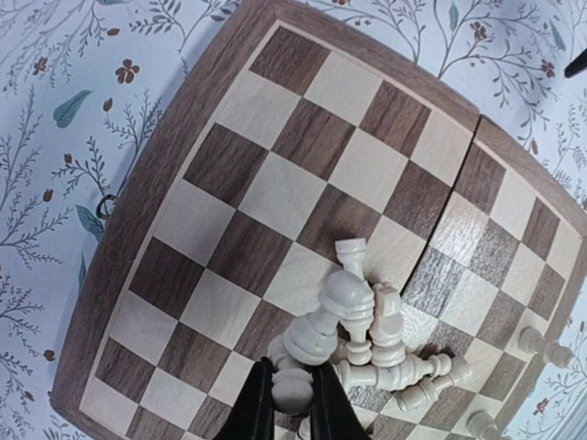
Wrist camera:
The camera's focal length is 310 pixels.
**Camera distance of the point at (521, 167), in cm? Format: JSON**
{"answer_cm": 14.7}

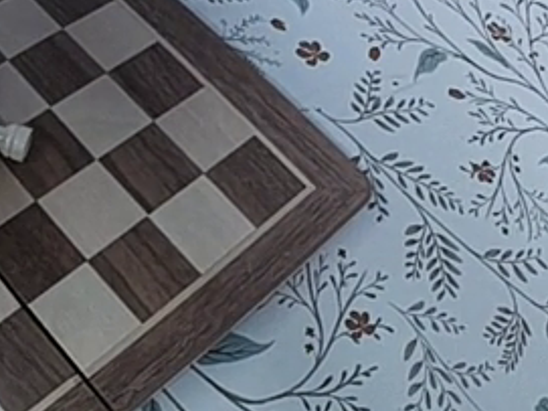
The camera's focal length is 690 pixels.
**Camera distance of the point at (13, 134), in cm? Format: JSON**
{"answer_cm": 24.2}

